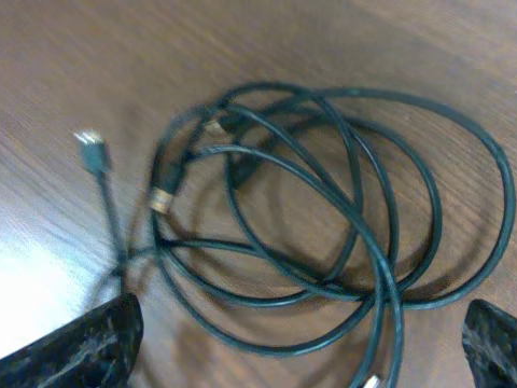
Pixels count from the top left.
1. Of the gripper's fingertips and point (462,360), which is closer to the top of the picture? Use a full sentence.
The gripper's fingertips are nearer the top of the picture than point (462,360).
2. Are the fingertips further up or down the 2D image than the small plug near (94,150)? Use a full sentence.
In the 2D image, the fingertips appear further down.
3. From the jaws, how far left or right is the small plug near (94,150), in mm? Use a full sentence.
The side offset from the fingertips to the small plug near (94,150) works out to 137 mm left.
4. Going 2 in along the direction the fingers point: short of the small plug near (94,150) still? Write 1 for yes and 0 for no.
1
